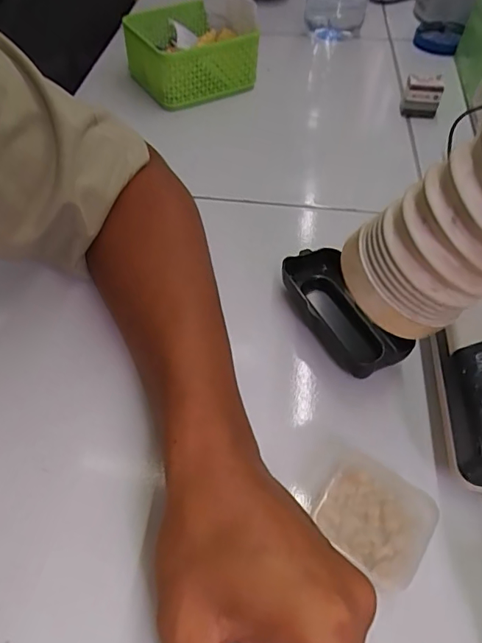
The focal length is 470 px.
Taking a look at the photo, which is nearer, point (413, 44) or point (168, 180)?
point (168, 180)

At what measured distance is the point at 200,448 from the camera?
0.754ft

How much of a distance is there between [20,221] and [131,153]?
0.095 m

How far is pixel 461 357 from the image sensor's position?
293 millimetres

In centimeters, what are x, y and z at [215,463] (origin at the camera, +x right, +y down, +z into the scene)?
(-1.3, 6.9, 22.7)

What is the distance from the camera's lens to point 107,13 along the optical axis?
1.075m

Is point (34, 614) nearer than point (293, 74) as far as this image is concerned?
Yes

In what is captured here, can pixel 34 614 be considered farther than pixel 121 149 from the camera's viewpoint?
No

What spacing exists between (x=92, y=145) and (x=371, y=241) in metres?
0.197

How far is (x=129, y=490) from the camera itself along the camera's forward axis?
0.268m

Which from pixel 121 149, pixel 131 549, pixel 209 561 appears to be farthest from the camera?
pixel 121 149

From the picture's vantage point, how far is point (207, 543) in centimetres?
19.5

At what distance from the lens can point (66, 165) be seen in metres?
0.284

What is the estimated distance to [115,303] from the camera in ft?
1.061

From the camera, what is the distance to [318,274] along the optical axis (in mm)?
383

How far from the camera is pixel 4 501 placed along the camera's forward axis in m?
0.268

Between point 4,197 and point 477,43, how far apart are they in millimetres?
609

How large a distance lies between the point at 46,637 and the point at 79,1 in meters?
1.345

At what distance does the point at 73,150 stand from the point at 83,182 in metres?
0.020

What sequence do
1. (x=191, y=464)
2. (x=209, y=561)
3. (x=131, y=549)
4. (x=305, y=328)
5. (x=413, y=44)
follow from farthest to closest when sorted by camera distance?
(x=413, y=44) > (x=305, y=328) > (x=131, y=549) > (x=191, y=464) > (x=209, y=561)

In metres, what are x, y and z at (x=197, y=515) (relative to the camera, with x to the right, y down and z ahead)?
(-0.020, 0.085, 0.204)

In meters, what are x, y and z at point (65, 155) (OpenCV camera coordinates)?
(-0.109, -0.102, 0.282)
